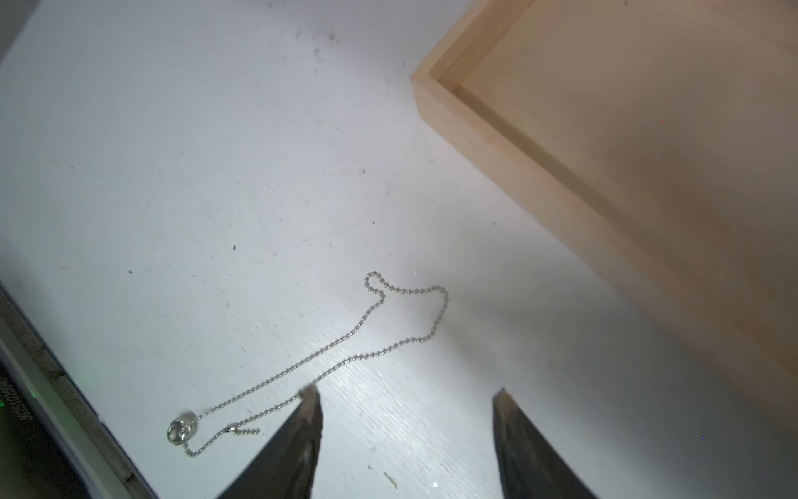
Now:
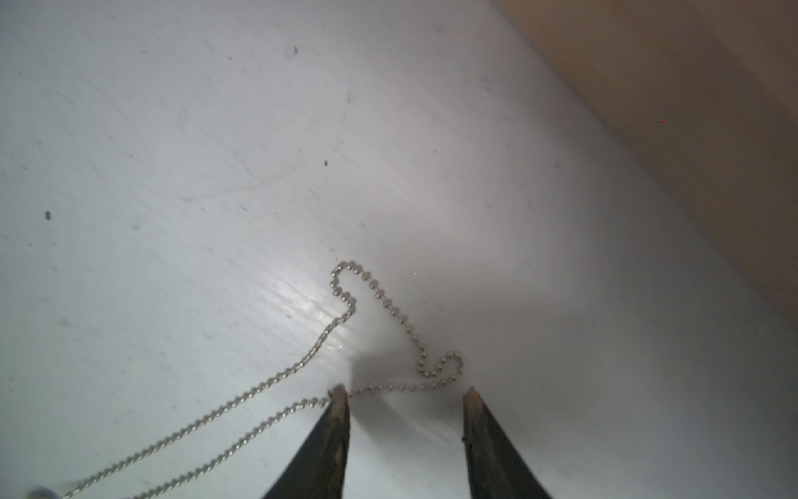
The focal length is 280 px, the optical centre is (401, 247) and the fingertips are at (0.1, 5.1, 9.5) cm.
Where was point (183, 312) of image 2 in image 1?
[291, 300]
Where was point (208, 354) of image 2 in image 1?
[300, 326]
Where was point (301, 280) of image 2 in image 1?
[355, 283]
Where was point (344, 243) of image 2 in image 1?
[380, 263]
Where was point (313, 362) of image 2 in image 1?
[358, 332]
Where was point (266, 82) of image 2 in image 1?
[347, 185]
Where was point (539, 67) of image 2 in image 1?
[481, 177]
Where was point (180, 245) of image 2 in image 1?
[295, 264]
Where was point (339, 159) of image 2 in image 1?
[380, 220]
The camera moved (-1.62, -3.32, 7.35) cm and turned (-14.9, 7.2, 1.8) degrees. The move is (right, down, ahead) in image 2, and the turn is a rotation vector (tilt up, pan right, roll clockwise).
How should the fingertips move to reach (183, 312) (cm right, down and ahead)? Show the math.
Same point in image 1: (291, 300)
Lens distortion: small
Without the rotation = (291, 300) rotated by (14.9, -7.2, -1.8) degrees = (251, 232)
Parallax in y = 232 - 312 = -80 px
Pixels from centre = 232 - 247 = -15 px
Depth = (focal length * move down - pixels from centre * move ahead) / parallax = (280 * (-3.32) - (-15) * 7.35) / (-80) = (-929.6 - (-110.25)) / (-80) = -819.35 / (-80) = 10.2 cm
Right of the camera: about -8.0 cm
Down from the camera: about 2.2 cm
Offset = (right, down, depth) - fingertips = (-8.0, 2.2, 10.2) - (0.1, 5.1, 9.5) = (-8.1, -2.9, 0.7) cm
Between the fingers? no
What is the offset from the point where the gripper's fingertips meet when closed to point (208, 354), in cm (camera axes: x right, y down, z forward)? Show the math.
Same point in image 1: (300, 326)
Lens distortion: small
Without the rotation = (300, 326) rotated by (14.9, -7.2, -1.8) degrees = (265, 257)
Parallax in y = 257 - 354 = -97 px
Pixels from centre = 257 - 247 = 10 px
Depth = (focal length * move down - pixels from centre * move ahead) / parallax = (280 * (-3.32) - 10 * 7.35) / (-97) = (-929.6 - 73.5) / (-97) = -1003.1 / (-97) = 10.3 cm
Right of the camera: about -7.1 cm
Down from the camera: about 3.7 cm
Offset = (right, down, depth) - fingertips = (-7.1, 3.7, 10.3) - (0.1, 5.1, 9.5) = (-7.2, -1.4, 0.8) cm
Between the fingers? no
